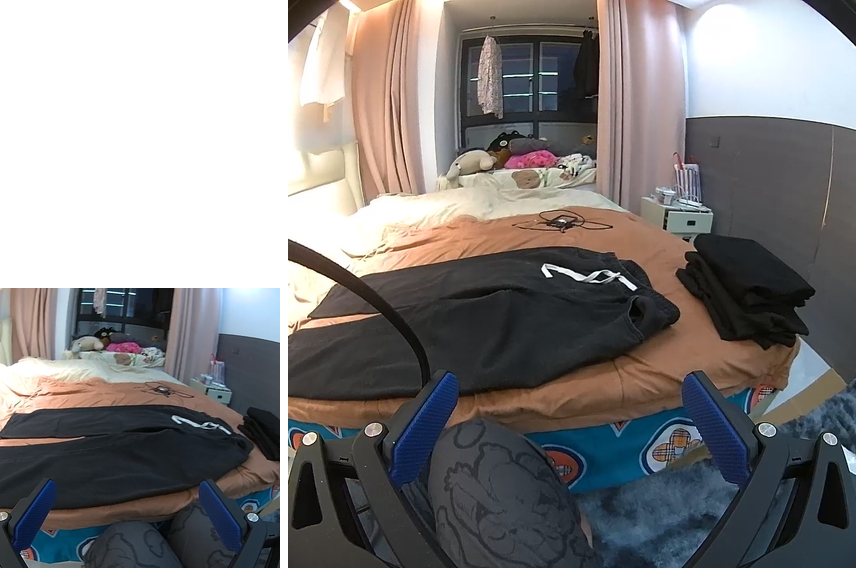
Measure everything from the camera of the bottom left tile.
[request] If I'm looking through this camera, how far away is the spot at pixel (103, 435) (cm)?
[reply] 55.5 cm
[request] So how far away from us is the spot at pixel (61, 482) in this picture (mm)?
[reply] 341 mm
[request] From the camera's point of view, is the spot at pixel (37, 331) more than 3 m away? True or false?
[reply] False
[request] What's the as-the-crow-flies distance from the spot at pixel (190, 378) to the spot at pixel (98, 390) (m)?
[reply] 1.352 m
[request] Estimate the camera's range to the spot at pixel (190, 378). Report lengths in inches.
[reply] 76.1 in
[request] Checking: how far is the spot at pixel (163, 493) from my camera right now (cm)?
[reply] 35.1 cm
